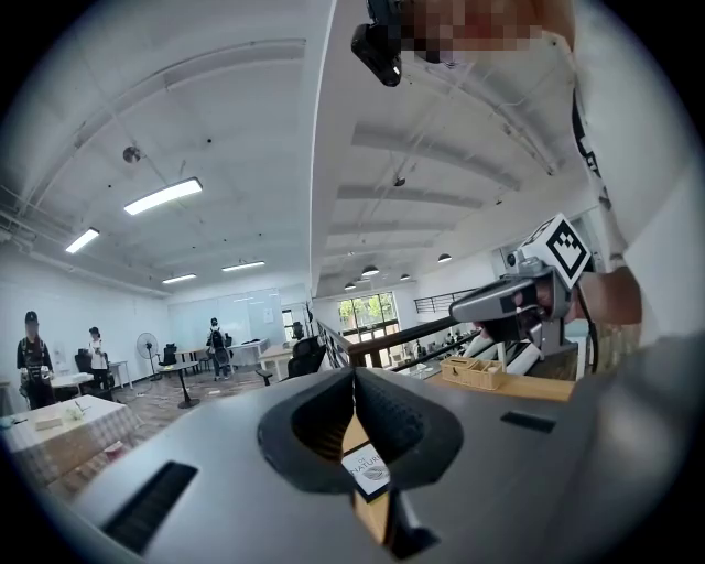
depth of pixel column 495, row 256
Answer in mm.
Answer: It's 5755 mm away.
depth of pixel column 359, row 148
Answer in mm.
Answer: It's 2529 mm away.
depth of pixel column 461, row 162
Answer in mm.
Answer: It's 2841 mm away.
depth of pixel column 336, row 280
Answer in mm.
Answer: It's 7296 mm away.
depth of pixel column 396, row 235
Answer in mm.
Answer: It's 6503 mm away.
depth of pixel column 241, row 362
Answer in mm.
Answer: It's 4717 mm away.
